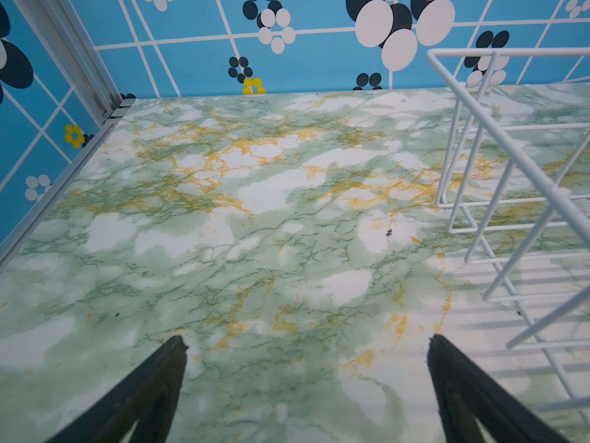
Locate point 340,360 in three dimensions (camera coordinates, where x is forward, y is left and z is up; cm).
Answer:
(16.2, -3.0, -8.2)

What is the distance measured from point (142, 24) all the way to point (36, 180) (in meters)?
0.237

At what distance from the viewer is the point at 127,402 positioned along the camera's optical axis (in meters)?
0.071

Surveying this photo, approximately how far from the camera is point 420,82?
0.404m

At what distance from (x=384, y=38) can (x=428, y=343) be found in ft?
1.286

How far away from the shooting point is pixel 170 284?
198 millimetres

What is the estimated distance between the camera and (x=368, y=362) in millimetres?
160

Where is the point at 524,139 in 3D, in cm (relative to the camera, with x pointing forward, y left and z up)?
(28.3, -27.8, 9.2)

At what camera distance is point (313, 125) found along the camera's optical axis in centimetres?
31.8

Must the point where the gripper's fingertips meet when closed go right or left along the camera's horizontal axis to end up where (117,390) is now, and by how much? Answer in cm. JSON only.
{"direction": "left", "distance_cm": 4.9}

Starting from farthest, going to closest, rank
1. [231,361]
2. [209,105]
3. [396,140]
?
[209,105] > [396,140] > [231,361]

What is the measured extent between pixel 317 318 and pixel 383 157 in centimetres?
18.4

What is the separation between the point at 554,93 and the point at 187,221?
1.744 ft

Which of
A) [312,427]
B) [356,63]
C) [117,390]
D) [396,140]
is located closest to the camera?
[117,390]

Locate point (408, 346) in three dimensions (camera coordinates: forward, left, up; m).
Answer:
(0.163, -0.074, -0.076)

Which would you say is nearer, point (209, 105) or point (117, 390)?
point (117, 390)

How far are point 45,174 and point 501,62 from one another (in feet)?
2.268

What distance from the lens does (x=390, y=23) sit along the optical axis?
34.5 cm

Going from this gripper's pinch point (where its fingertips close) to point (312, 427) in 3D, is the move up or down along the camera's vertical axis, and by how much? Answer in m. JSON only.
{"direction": "down", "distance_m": 0.061}

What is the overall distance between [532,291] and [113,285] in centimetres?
31.4

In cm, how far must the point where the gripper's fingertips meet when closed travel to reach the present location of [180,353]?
4.6

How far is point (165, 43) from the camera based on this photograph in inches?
14.16

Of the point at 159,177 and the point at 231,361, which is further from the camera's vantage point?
the point at 159,177

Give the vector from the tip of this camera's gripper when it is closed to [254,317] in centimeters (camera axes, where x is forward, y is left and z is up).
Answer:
(8.3, 3.1, -1.7)

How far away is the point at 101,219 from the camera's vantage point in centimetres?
24.0

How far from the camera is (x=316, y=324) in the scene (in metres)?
0.175

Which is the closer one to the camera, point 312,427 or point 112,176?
point 312,427
